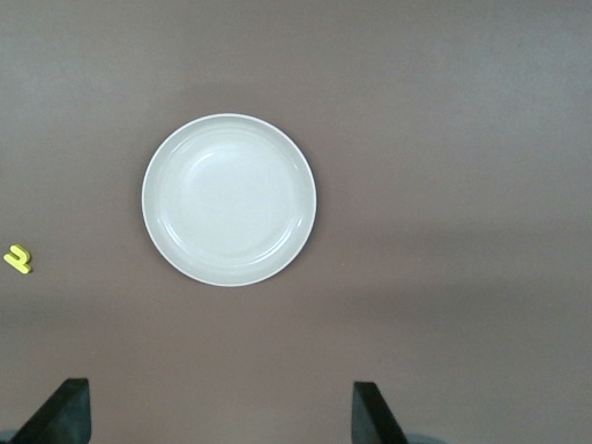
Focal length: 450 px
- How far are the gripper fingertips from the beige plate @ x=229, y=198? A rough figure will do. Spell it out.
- thirty-eight centimetres
